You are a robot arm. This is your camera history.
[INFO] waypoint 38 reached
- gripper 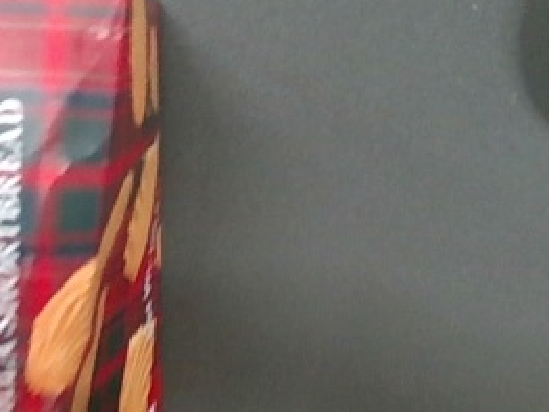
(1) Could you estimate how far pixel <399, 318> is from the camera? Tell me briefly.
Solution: About 10.2 inches.
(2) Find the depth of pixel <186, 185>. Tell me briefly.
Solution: 9.6 inches from the camera.
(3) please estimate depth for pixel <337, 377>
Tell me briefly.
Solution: 10.3 inches.
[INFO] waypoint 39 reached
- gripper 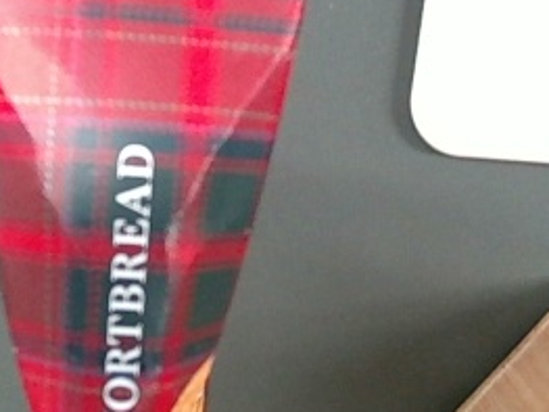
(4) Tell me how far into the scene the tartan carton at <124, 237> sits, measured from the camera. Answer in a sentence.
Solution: It's 4.0 inches away.
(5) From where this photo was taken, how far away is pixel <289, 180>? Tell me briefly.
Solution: Around 20.7 inches.
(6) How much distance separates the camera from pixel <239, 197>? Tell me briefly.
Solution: About 4.2 inches from the camera.
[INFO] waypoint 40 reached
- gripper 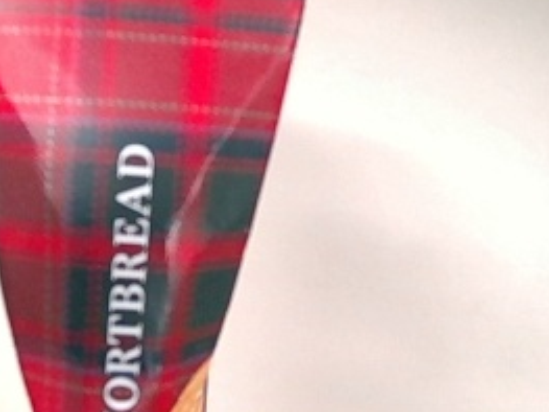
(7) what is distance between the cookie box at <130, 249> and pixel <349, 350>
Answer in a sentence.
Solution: That's roughly 11.4 inches.
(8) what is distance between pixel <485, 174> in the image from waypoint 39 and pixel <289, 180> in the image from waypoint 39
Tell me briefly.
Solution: About 4.9 inches.
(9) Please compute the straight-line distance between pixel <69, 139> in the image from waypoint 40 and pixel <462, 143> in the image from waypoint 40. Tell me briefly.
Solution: About 11.6 inches, straight-line.
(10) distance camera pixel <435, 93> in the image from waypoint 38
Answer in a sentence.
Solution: The camera is 9.8 inches from pixel <435, 93> in the image from waypoint 38.
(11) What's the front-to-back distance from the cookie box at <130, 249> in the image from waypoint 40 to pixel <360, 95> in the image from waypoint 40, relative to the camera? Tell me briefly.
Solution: Close to 10.1 inches.
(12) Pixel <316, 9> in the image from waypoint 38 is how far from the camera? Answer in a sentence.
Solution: I'd estimate 9.4 inches.
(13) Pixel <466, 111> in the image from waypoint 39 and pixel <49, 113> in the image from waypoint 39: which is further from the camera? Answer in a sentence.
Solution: Pixel <466, 111> in the image from waypoint 39 lies farther out.
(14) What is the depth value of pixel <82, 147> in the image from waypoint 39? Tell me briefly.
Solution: Around 3.9 inches.
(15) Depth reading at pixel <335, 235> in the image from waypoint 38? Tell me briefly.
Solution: Depth: 9.9 inches.
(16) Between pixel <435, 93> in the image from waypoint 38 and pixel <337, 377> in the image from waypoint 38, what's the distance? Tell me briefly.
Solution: 3.6 inches or so.
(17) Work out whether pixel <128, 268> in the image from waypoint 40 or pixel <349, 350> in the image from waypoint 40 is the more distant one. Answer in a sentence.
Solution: I'd go with pixel <349, 350> in the image from waypoint 40.
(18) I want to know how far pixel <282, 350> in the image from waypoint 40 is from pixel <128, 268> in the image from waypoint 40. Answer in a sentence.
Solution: I get 11.0 inches.
